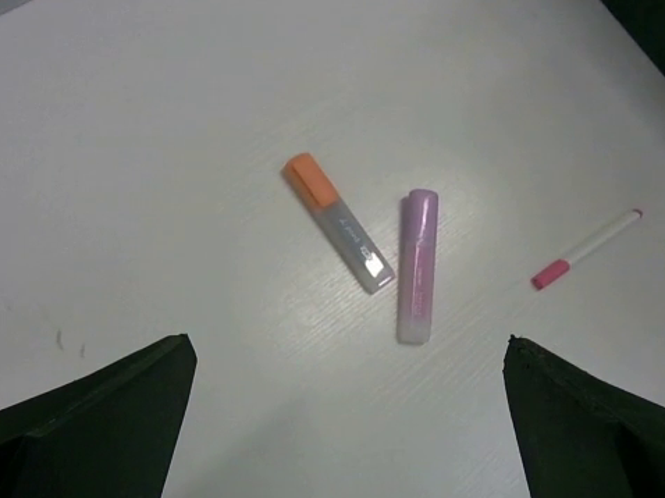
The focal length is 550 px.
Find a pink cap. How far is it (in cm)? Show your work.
Location: (559, 267)
Opposite edges: (533, 286), (566, 262)
Apparent span = sqrt((566 - 533)^2 + (286 - 262)^2) = 41 px
Physical span: about 3.5 cm
Depth = focal length * physical span / apparent span = 550 * 3.5 / 41 = 47.0 cm
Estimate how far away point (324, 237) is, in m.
0.41
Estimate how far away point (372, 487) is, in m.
0.39
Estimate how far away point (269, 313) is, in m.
0.40
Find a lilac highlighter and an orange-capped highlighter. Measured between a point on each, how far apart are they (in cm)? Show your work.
Lilac highlighter: at (420, 205), depth: about 41.9 cm
Orange-capped highlighter: at (309, 180), depth: about 40.7 cm
Difference across the image: about 8.6 cm
Depth difference = 41.9 - 40.7 = 1.2 cm
Straight-line distance = sqrt(difference across the image^2 + depth difference^2) = sqrt(8.6^2 + 1.2^2) = 8.7 cm
